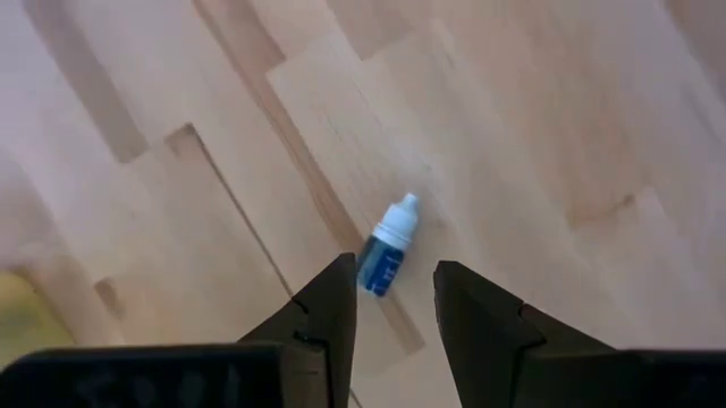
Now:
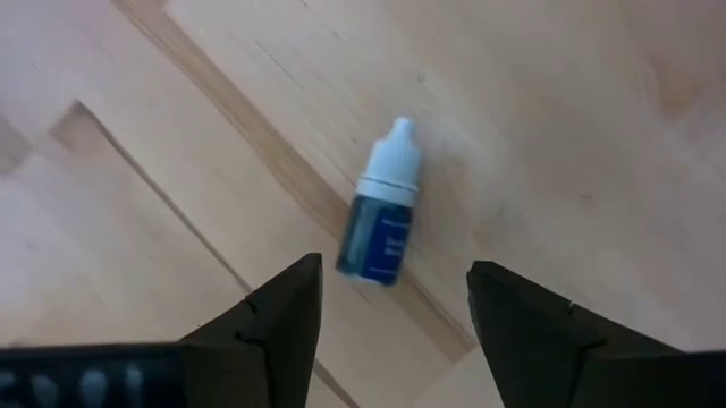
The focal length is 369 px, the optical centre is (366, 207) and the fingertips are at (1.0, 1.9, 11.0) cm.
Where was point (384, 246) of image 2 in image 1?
[384, 273]
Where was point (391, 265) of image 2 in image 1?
[385, 285]
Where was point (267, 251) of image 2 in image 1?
[301, 255]
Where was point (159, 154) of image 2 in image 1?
[239, 173]
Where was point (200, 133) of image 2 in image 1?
[271, 165]
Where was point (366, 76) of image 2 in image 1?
[394, 157]
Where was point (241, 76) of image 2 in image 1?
[308, 134]
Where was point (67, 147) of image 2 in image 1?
[174, 153]
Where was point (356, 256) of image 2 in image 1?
[365, 276]
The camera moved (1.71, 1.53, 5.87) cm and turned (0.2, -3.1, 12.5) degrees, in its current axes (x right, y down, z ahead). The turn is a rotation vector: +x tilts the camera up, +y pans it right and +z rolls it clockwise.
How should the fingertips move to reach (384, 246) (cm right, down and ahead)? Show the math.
Match in image 1: (384, 273)
Lens distortion: small
With the camera's turn undone = (384, 273) rotated by (-0.2, 3.1, -12.5) degrees = (418, 267)
Shift in x = 418 − 384 = 34 px
Pixels from centre = 418 − 366 = 52 px
Depth = (focal length × move right − pixels from centre × move ahead) / shift = (369 × 1.71 − 52 × 5.87) / 34 = (630.99 − 305.24) / 34 = 325.75 / 34 = 9.6 cm
Right of the camera = (x − centre x) × depth / focal length = (384 − 366) × 9.6 / 369 = 0.5 cm
Down from the camera = (y − centre y) × depth / focal length = (246 − 207) × 9.6 / 369 = 1.0 cm
Offset = (right, down, depth) − fingertips = (0.5, 1.0, 9.6) − (1.0, 1.9, 11.0) = (-0.5, -0.9, -1.4) cm
Between the fingers? maybe
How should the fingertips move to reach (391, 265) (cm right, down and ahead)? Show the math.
Match in image 1: (385, 285)
Lens distortion: small
With the camera's turn undone = (385, 285) rotated by (-0.2, 3.1, -12.5) degrees = (422, 279)
Shift in x = 422 − 391 = 31 px
Pixels from centre = 422 − 366 = 56 px
Depth = (focal length × move right − pixels from centre × move ahead) / shift = (369 × 1.71 − 56 × 5.87) / 31 = (630.99 − 328.72) / 31 = 302.27 / 31 = 9.8 cm
Right of the camera = (x − centre x) × depth / focal length = (391 − 366) × 9.8 / 369 = 0.7 cm
Down from the camera = (y − centre y) × depth / focal length = (265 − 207) × 9.8 / 369 = 1.5 cm
Offset = (right, down, depth) − fingertips = (0.7, 1.5, 9.8) − (1.0, 1.9, 11.0) = (-0.3, -0.4, -1.2) cm
Between the fingers? yes
